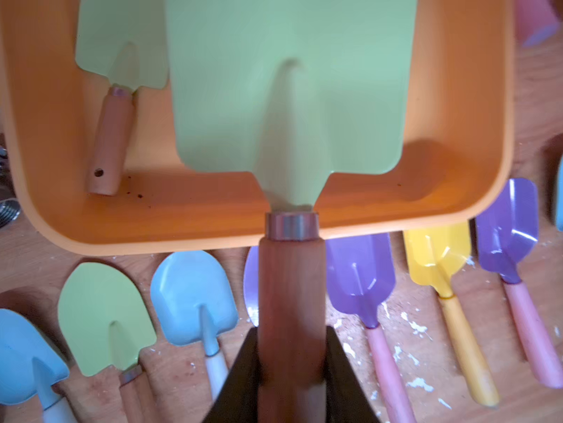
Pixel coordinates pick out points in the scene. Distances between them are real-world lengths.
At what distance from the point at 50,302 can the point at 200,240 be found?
195 mm

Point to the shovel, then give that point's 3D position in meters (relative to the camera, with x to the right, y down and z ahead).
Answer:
(288, 92), at (0.002, -0.035, 0.073)

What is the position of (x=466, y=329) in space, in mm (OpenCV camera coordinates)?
(190, 113, 239)

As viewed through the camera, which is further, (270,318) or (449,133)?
(449,133)

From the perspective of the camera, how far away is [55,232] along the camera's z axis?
164mm

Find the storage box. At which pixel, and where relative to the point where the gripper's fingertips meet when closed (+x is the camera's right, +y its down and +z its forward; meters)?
[460,109], offset (0.165, -0.137, 0.118)

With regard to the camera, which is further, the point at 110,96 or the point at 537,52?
the point at 537,52

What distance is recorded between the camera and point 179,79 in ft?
0.25

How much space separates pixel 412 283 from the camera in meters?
0.25

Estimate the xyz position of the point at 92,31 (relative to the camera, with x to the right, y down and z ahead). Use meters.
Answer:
(-0.156, -0.140, 0.197)

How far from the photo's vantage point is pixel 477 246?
0.812ft

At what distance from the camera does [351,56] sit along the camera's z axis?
7.5cm

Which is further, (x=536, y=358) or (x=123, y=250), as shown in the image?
(x=536, y=358)

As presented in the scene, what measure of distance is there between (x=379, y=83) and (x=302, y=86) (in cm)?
2.7

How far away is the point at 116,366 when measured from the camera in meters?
0.24

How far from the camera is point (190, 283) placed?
23.4cm

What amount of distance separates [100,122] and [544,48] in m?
0.44

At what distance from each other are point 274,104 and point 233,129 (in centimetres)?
1.6

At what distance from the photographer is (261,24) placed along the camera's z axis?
0.07 m
